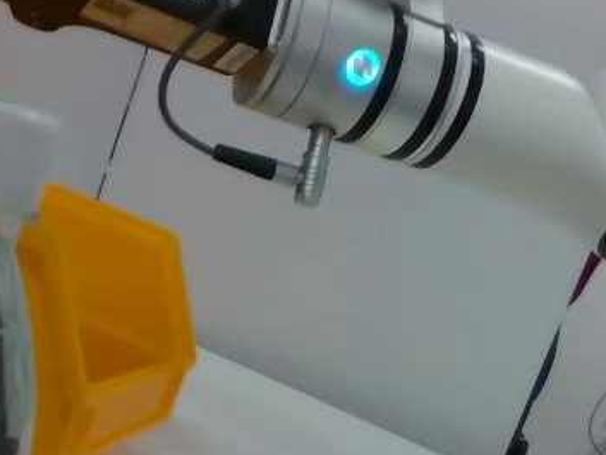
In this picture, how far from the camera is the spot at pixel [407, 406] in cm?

86.1

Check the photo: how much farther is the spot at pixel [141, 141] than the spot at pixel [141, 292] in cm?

34.6

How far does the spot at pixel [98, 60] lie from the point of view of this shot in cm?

82.7

